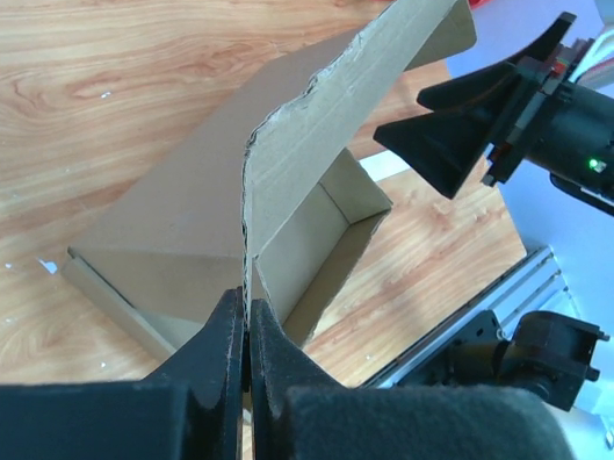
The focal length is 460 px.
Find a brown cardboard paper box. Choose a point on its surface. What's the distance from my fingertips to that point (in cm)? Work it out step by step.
Where the fingertips would meet: pixel (247, 303), depth ~ 14.9 cm
Brown cardboard paper box: pixel (267, 166), depth ~ 12.9 cm
Ahead = object depth - fingertip depth = 12.9 - 14.9 = -2.0 cm
Right of the fingertips ~ 0.6 cm
Down from the fingertips ~ -4.1 cm
Distance = sqrt(ahead**2 + right**2 + down**2) = sqrt((-2.0)**2 + 0.6**2 + (-4.1)**2) = 4.6 cm
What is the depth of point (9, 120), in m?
0.354
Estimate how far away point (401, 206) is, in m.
0.560
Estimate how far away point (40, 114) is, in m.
0.366
